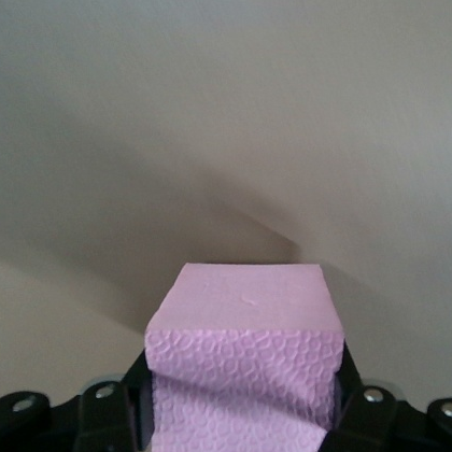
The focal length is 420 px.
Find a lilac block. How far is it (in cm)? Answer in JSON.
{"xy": [244, 339], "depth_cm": 11.6}
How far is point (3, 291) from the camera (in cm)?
19.8
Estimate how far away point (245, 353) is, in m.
0.117
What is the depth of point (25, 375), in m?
0.211
